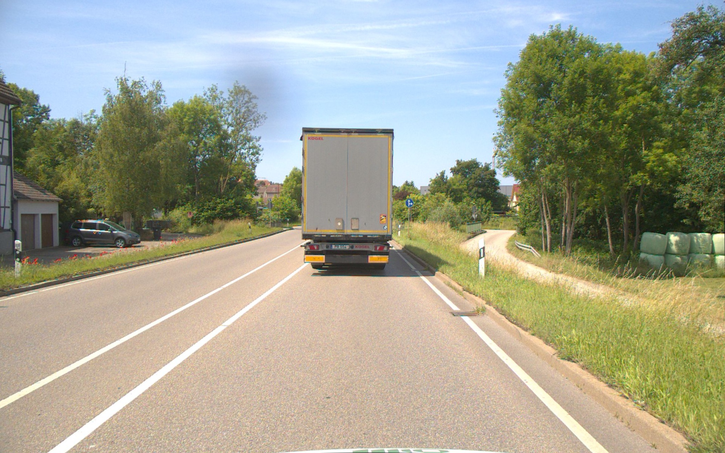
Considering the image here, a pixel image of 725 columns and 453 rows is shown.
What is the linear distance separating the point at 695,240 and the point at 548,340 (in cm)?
3590

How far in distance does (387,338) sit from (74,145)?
6876cm

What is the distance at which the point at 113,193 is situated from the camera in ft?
156

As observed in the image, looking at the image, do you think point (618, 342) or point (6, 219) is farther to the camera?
point (6, 219)

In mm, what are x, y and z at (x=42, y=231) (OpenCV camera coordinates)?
(-21017, 568, 39248)

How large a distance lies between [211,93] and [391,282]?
60.8 meters

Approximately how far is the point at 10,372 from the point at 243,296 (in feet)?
21.6

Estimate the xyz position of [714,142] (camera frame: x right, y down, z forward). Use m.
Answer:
(13.12, -2.89, 23.06)

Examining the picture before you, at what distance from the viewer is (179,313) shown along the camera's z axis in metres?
10.2

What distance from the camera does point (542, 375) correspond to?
628cm

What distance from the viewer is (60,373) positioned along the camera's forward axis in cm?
615

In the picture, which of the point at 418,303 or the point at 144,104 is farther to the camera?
the point at 144,104

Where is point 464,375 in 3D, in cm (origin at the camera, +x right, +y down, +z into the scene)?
(99, 150, 629)

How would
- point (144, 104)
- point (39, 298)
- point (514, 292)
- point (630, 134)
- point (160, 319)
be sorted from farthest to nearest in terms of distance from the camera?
point (144, 104), point (630, 134), point (39, 298), point (514, 292), point (160, 319)

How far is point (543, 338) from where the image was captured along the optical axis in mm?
7554

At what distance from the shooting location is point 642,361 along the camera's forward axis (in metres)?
5.55

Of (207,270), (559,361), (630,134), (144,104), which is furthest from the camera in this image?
(144,104)

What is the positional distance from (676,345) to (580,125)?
2849cm

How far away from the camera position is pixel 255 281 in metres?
15.9

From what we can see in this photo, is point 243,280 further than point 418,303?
Yes

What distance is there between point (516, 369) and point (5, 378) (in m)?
5.13

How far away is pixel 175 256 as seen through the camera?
24740 millimetres

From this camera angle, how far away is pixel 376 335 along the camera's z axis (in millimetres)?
8329
